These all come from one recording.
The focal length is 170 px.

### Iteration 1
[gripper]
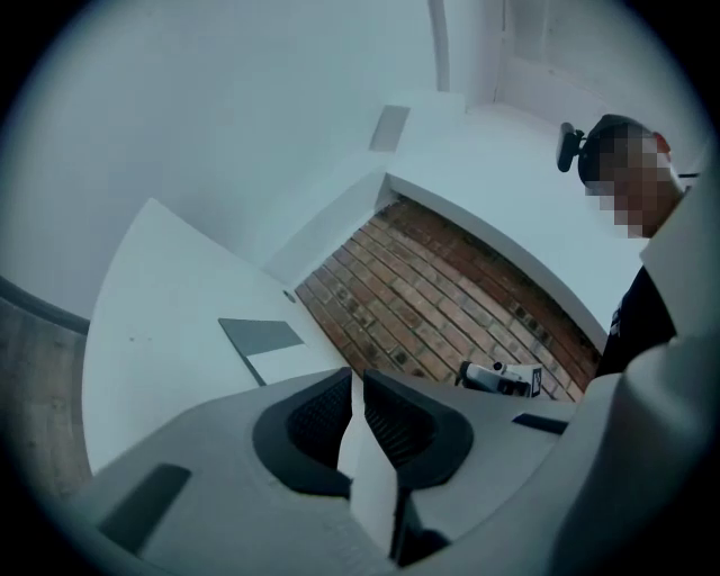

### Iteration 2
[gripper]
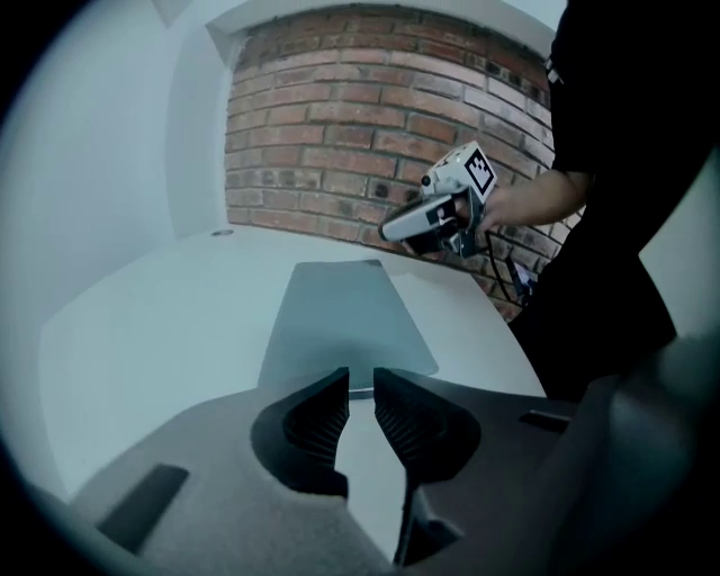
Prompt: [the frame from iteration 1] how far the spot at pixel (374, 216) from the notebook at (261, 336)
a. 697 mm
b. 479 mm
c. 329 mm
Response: a.

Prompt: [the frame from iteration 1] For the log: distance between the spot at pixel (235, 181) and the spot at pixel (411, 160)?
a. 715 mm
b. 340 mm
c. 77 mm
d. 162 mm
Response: a.

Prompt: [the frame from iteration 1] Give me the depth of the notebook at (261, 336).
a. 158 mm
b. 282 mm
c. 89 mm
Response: b.

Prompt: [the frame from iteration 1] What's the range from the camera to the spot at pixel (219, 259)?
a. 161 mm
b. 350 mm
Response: b.

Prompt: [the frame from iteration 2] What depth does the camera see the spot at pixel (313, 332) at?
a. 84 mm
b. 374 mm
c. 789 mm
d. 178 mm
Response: d.

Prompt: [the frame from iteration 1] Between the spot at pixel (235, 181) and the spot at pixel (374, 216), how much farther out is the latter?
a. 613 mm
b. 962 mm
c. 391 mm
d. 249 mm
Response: c.

